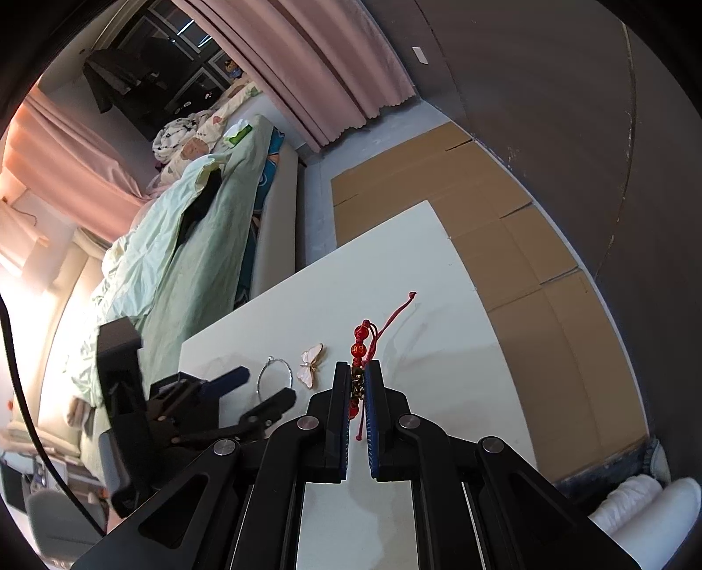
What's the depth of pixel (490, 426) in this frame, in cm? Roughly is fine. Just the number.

14

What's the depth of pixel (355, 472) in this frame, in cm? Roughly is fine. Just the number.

17

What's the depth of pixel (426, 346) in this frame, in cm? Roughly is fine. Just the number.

19

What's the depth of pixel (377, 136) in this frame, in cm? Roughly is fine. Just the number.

126

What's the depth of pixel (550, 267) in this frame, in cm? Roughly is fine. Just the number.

55

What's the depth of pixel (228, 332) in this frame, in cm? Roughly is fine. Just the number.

33

